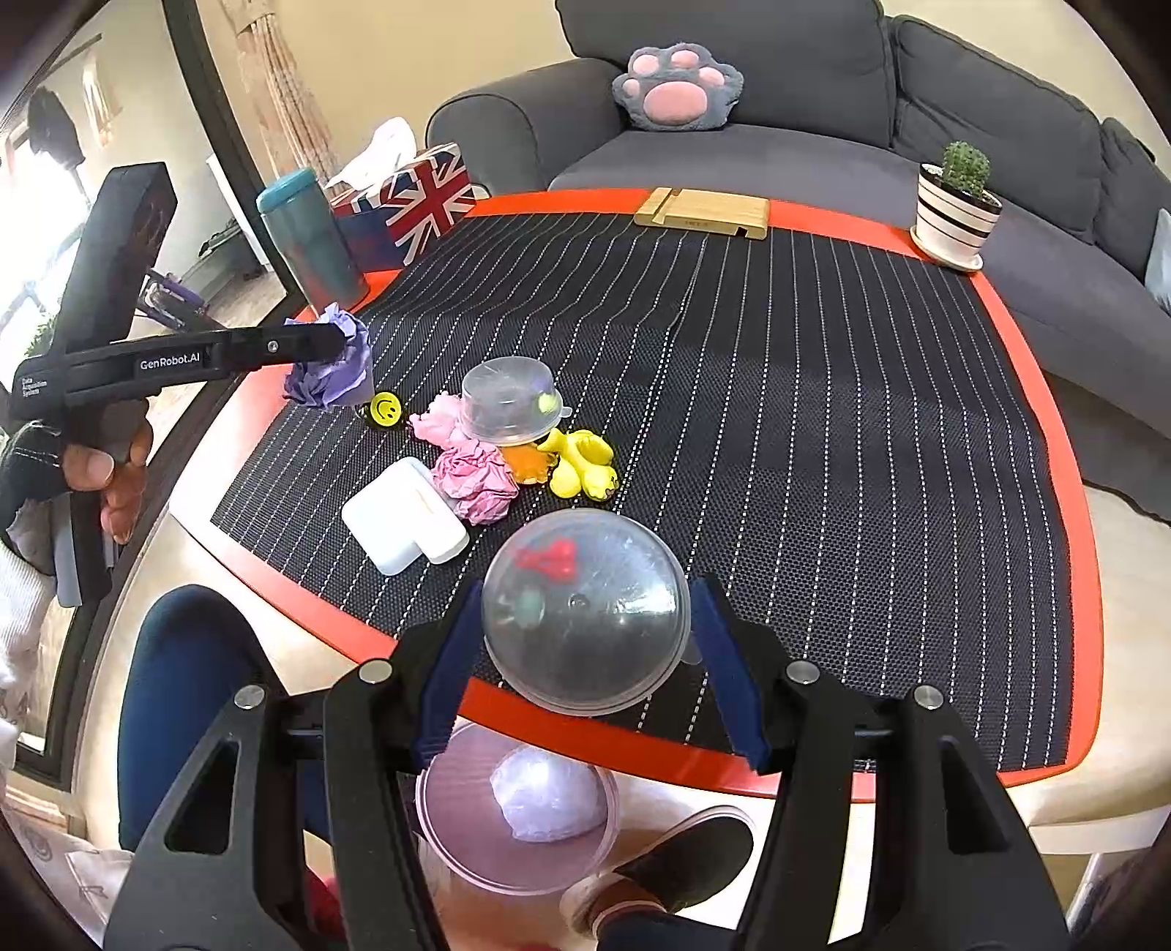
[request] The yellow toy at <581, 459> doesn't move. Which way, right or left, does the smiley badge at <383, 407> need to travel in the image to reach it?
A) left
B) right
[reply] B)
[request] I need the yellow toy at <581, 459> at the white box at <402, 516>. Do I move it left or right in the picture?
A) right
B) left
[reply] B)
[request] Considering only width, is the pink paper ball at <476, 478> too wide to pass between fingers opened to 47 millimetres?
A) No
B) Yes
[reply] A)
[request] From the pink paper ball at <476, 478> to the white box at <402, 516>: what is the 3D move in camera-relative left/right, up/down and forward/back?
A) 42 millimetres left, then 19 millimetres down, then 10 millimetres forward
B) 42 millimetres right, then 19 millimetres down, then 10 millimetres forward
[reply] A)
